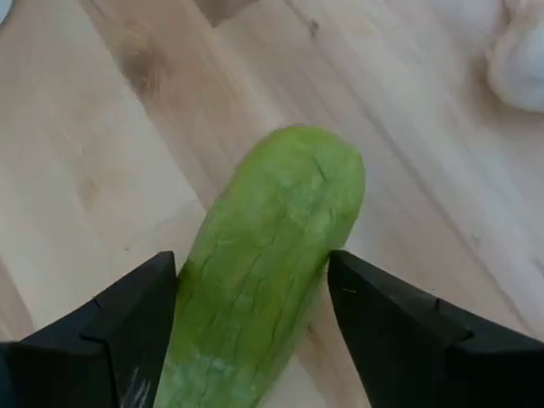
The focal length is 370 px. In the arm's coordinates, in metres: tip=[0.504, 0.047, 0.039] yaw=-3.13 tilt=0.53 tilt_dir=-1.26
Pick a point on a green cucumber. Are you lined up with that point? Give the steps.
Green cucumber: pixel (283, 213)
Where the gripper would land: (254, 268)
Gap right in the image ≈ 0.009 m
Gap up in the image ≈ 0.016 m
Image right, in the arm's axes = (cos(yaw), sin(yaw)) = (cos(-3.13), sin(-3.13)) = (-1.000, -0.012)
Image up, in the arm's axes = (-sin(yaw), cos(yaw)) = (0.012, -1.000)
Move = gap right * image right + gap up * image up = 0.009 * (-1.000, -0.012) + 0.016 * (0.012, -1.000) = (-0.009, -0.016) m
Target = tip + move = (0.504, 0.047) + (-0.009, -0.016) = (0.495, 0.031) m
Distance to move = sqrt((-0.009)^2 + (-0.016)^2) = 0.018 m
Lined up (within 0.02 m)? 0.018 < 0.02, so yes
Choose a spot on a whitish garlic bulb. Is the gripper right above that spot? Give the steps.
Whitish garlic bulb: pixel (533, 56)
Where the gripper would land: (254, 268)
Gap right in the image ≈ 0.086 m
Gap up in the image ≈ 0.066 m
Image right, in the arm's axes = (cos(yaw), sin(yaw)) = (cos(-3.13), sin(-3.13)) = (-1.000, -0.012)
Image up, in the arm's axes = (-sin(yaw), cos(yaw)) = (0.012, -1.000)
Move = gap right * image right + gap up * image up = 0.086 * (-1.000, -0.012) + 0.066 * (0.012, -1.000) = (-0.085, -0.067) m
Target = tip + move = (0.504, 0.047) + (-0.085, -0.067) = (0.419, -0.020) m
Distance to move = sqrt((-0.085)^2 + (-0.067)^2) = 0.108 m
Lined up (within 0.02 m)? 0.108 >= 0.02, so no
